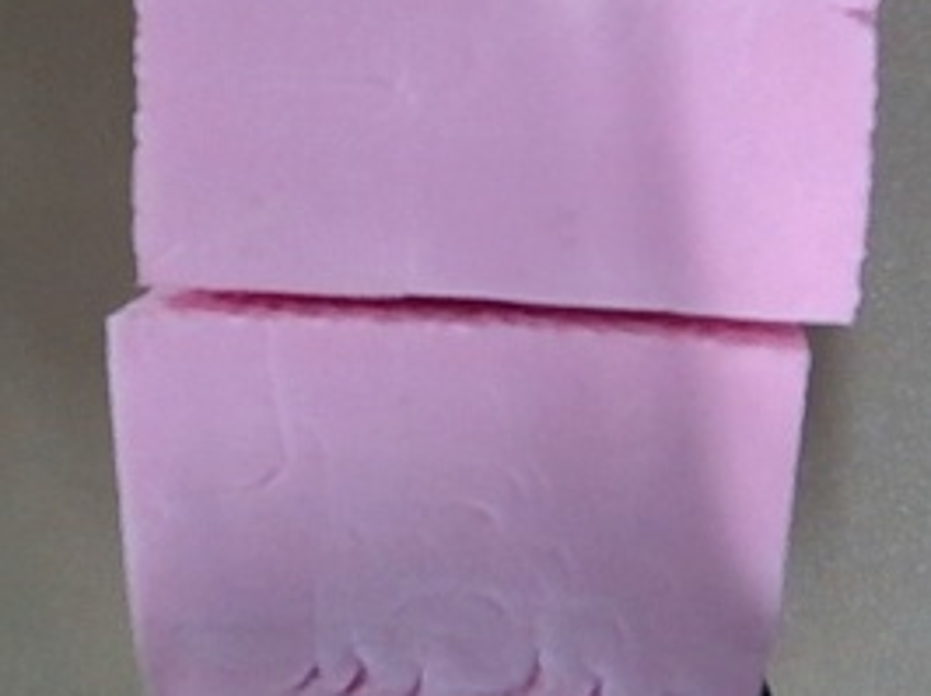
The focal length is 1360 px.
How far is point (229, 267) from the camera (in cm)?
10.9
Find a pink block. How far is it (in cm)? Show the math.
Pixel: (453, 669)
Opposite edges: (134, 637), (764, 666)
Size in the image = √((764 - 134)² + (666 - 637)²) = 631 px
Actual size ≈ 5.5 cm
Distance = focal length · actual size / size in the image = 1360 · 5.5 / 631 = 11.9 cm
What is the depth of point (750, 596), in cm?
11.4
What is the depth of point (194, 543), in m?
0.12
